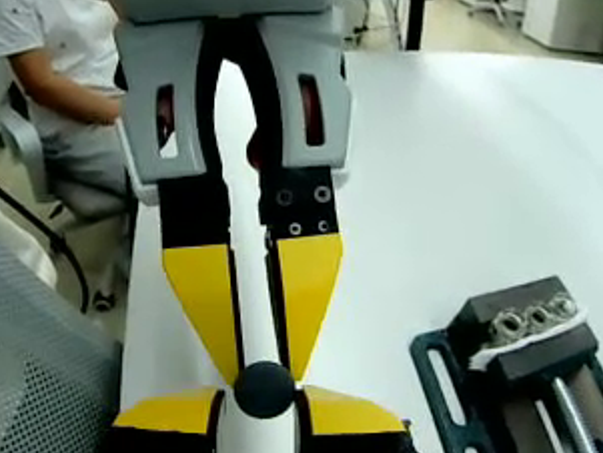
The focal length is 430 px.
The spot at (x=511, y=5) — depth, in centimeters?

353.2 cm

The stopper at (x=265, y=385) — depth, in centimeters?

12.1 cm

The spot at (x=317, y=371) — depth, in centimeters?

25.5 cm

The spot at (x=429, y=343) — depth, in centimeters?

26.5 cm

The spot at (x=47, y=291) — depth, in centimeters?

21.5 cm

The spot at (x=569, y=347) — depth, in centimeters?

21.6 cm

